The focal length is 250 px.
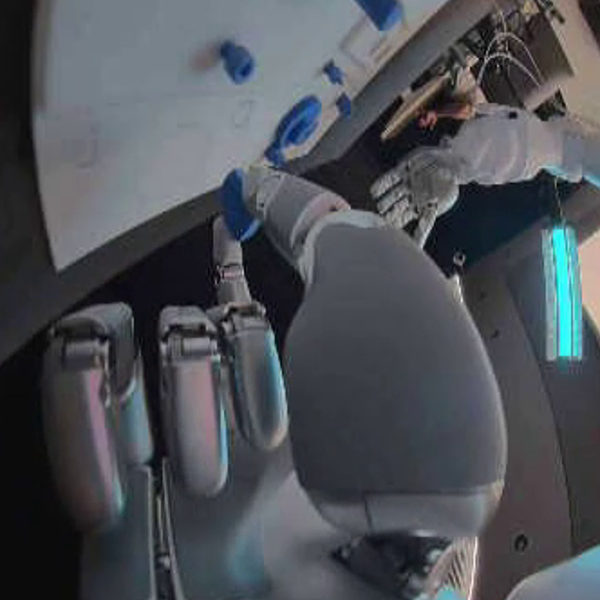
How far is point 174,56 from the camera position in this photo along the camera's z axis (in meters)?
0.069

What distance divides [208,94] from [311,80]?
12.3cm

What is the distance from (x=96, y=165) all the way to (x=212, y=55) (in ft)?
0.235

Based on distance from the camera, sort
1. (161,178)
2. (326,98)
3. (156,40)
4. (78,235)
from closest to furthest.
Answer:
(156,40) < (78,235) < (161,178) < (326,98)

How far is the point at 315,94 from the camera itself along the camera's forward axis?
0.735ft

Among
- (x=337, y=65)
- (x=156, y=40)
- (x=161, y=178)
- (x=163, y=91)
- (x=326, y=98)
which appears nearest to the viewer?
(x=156, y=40)

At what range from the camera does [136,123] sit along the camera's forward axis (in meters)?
0.089

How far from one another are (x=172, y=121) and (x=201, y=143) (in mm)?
43

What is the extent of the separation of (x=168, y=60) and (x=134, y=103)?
25 mm

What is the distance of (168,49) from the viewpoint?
6.6 cm

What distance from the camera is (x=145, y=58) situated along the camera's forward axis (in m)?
0.060

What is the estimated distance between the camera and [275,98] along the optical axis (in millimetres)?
177

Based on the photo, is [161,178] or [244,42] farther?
[161,178]

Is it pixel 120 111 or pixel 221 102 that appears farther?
pixel 221 102

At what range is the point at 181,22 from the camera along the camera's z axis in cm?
5.8

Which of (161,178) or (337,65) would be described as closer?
(161,178)

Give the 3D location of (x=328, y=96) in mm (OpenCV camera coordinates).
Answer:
(36, -194, 250)

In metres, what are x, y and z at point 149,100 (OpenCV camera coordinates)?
(-0.068, -0.072, 0.082)

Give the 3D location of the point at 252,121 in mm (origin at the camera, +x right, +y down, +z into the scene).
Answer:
(-39, -120, 181)

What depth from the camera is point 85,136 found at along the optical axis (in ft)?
0.229

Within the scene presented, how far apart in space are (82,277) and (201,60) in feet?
0.572

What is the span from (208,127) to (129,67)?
9.0 cm

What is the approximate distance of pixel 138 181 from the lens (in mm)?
126
